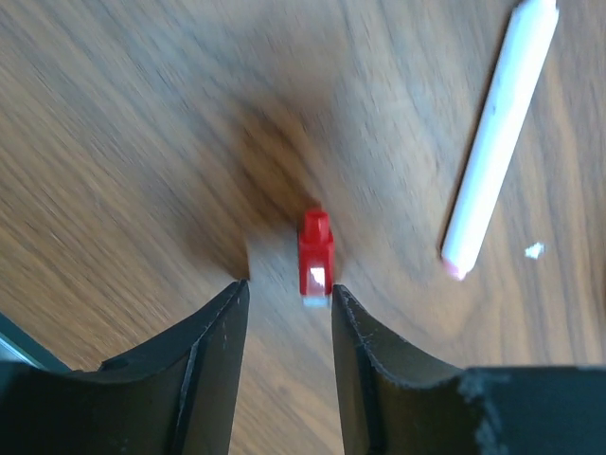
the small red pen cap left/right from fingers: 1.1 cm right
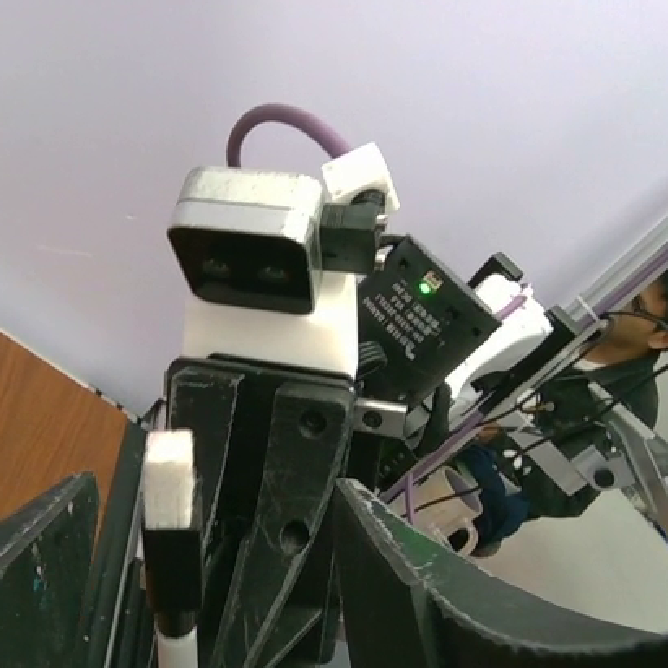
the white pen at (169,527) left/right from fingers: 0.7 cm left
